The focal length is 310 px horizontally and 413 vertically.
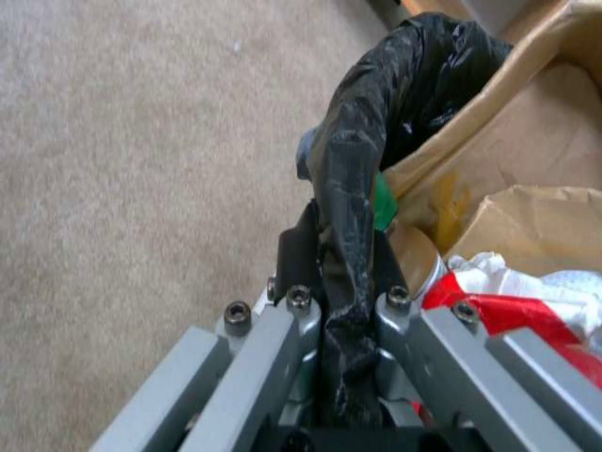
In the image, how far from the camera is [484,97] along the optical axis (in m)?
0.129

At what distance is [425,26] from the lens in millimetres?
131

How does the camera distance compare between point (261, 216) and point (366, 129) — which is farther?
point (261, 216)

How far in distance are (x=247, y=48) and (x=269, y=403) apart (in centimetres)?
65.4

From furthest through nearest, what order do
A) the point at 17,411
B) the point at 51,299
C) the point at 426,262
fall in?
the point at 51,299 > the point at 17,411 > the point at 426,262

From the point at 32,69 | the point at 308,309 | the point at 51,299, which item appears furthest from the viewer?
the point at 32,69

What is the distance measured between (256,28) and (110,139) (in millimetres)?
371

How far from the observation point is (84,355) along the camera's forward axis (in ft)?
1.153

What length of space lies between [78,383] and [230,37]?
1.694 feet

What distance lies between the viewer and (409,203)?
0.543 feet

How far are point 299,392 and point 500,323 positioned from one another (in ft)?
0.253

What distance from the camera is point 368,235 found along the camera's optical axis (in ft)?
0.310

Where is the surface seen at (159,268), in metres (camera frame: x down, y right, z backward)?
(0.044, -0.194, -0.420)

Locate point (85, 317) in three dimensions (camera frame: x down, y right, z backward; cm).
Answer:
(8.2, -25.7, -36.3)

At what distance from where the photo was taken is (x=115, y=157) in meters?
0.437

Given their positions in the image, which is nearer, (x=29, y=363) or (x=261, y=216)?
(x=29, y=363)

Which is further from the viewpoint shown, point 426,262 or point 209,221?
point 209,221

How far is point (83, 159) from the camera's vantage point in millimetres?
415

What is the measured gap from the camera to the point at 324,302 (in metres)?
0.094

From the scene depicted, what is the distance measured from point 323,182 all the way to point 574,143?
0.131 metres

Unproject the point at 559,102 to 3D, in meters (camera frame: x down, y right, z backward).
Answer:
(-0.042, 0.119, -0.140)

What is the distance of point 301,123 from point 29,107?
0.437 meters

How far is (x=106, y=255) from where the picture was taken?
393 mm
